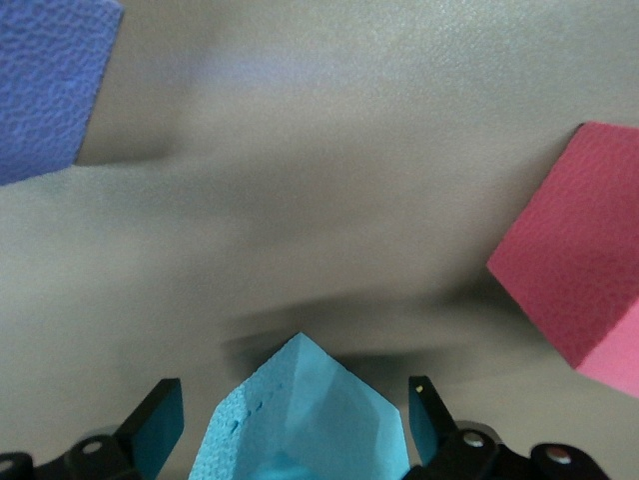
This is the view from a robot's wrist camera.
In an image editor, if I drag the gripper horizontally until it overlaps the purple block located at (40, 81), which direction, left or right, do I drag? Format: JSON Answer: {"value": "left"}
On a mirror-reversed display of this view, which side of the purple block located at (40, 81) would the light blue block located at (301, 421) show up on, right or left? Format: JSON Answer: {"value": "left"}
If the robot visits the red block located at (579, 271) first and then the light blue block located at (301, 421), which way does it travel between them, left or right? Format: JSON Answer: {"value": "left"}
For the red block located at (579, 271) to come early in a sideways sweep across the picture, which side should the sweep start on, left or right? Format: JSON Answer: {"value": "right"}
